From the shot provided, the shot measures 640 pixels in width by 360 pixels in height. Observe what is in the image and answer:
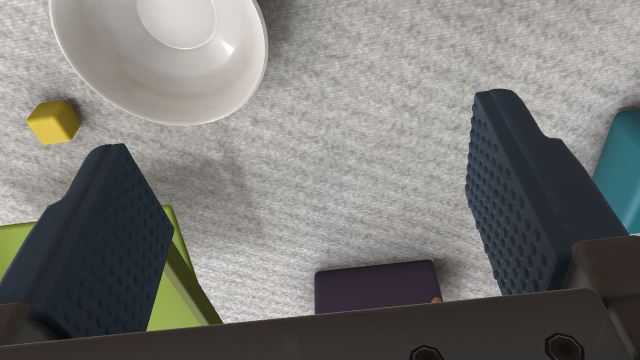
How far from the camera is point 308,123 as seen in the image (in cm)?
35.1

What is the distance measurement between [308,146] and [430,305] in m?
0.31

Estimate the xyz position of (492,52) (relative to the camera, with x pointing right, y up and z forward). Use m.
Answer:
(0.121, 0.090, 0.312)

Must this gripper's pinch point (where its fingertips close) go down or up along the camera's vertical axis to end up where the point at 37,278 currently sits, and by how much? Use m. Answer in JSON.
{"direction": "down", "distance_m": 0.023}

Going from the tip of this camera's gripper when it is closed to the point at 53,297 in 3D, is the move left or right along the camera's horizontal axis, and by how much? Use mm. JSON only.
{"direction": "left", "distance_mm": 49}

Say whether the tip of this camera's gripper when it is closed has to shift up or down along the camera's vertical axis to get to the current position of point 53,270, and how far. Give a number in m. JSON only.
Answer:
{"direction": "down", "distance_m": 0.022}

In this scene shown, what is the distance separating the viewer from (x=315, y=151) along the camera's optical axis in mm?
371

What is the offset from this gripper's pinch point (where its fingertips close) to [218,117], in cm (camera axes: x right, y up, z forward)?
(-6.2, 3.8, 15.8)

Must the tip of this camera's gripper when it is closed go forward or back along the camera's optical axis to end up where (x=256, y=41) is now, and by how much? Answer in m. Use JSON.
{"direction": "forward", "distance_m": 0.138}

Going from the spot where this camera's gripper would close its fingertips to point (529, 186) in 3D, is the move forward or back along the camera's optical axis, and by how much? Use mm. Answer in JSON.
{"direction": "back", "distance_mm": 43}

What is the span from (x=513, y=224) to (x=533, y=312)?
3.6cm

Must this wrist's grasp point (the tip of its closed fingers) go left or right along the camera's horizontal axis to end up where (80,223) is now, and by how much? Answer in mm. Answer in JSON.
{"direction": "left", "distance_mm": 50}

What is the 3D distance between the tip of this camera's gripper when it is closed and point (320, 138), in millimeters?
233

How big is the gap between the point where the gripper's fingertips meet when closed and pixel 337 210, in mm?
293

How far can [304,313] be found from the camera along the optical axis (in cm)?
55.1

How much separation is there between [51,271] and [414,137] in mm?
306

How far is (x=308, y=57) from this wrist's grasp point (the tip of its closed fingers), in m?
0.20

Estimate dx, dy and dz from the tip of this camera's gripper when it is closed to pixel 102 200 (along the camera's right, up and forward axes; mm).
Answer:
(-49, -8, -22)

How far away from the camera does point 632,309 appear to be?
67 mm

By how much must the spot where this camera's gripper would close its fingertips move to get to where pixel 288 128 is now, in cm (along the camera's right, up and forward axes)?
(-2.1, 3.8, 22.3)
